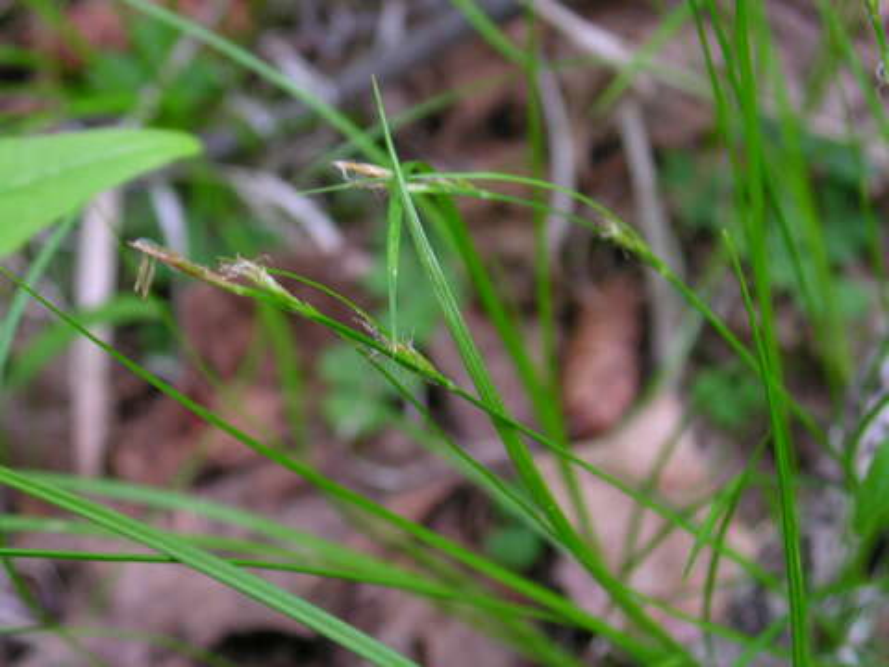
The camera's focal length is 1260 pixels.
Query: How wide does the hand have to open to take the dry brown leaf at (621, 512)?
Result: The width of the dry brown leaf at (621, 512) is 3.1 cm.
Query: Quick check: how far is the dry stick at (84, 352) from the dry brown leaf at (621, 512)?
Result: The Euclidean distance from the dry stick at (84, 352) to the dry brown leaf at (621, 512) measures 8.7 cm.
